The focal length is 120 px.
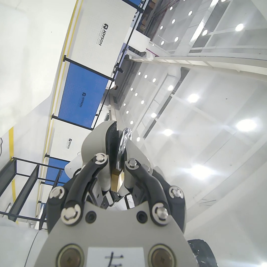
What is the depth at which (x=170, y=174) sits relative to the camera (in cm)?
546.1

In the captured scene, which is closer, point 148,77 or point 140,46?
point 140,46

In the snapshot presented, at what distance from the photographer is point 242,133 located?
4.381 m

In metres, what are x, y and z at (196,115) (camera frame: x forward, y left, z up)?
(5.259, -2.595, 0.756)

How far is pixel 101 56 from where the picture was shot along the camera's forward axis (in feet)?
9.285

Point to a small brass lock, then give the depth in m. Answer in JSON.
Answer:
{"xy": [116, 182], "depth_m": 0.122}

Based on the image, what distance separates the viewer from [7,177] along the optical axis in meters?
1.475

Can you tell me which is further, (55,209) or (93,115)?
(93,115)

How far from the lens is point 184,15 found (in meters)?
5.665

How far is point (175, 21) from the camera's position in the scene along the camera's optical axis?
19.776ft

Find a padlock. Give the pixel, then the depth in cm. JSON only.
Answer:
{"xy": [125, 137], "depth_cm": 12.3}

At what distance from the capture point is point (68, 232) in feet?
0.169

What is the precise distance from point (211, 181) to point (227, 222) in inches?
55.28

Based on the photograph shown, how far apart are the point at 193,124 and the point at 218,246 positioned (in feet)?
14.620

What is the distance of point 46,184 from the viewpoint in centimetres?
443.5

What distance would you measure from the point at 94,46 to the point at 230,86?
16.437ft

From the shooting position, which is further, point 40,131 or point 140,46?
point 140,46

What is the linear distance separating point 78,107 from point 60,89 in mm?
615

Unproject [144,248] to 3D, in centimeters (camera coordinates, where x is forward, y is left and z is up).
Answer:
(5.1, -0.5, -5.0)
